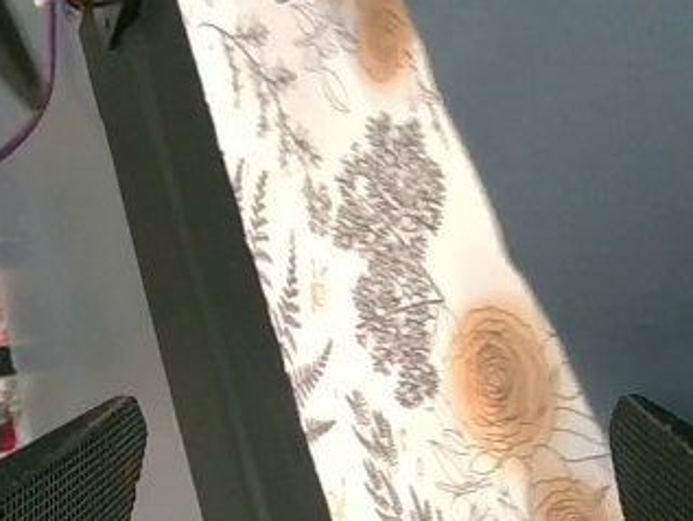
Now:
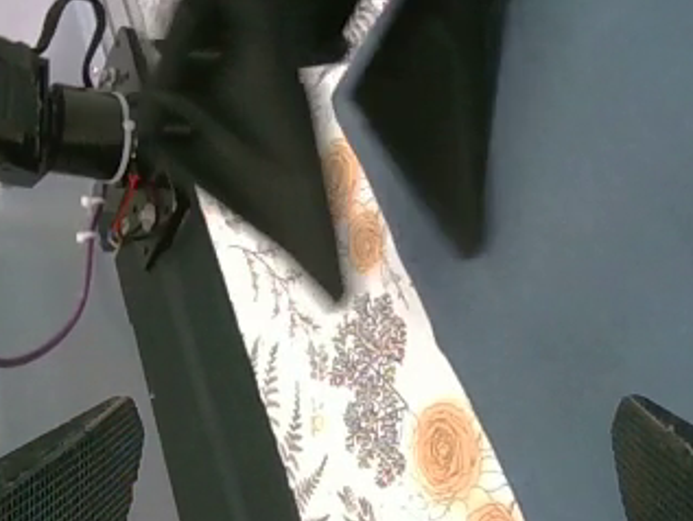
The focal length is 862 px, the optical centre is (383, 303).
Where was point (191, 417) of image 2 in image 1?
[170, 251]
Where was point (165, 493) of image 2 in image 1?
[149, 337]
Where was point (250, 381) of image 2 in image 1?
[234, 221]
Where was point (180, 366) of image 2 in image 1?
[155, 183]
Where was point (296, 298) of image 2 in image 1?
[288, 111]
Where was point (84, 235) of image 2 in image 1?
out of view
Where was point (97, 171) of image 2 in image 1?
out of view
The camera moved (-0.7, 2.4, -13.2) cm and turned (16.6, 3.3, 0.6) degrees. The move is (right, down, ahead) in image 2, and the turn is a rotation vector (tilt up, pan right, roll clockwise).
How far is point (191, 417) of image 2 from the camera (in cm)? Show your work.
Same point in image 1: (170, 251)
Lens distortion: small
With the camera's turn undone = (170, 251) rotated by (-16.6, -3.3, -0.6) degrees = (111, 508)
Shift in y = 508 - 417 = 91 px
Pixels from centre = 508 - 303 = 205 px
Depth = (focal length * move down - pixels from centre * move ahead) / shift = (862 * 2.4 - 205 * (-13.2)) / 91 = (2068.8 - (-2706)) / 91 = 4774.8 / 91 = 52.5 cm
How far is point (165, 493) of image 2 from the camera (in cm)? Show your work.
Same point in image 1: (149, 337)
Lens distortion: small
With the camera's turn undone = (149, 337) rotated by (-16.6, -3.3, -0.6) degrees = (81, 604)
Shift in y = 604 - 493 = 111 px
Pixels from centre = 604 - 303 = 301 px
Depth = (focal length * move down - pixels from centre * move ahead) / shift = (862 * 2.4 - 301 * (-13.2)) / 111 = (2068.8 - (-3973.2)) / 111 = 6042 / 111 = 54.4 cm
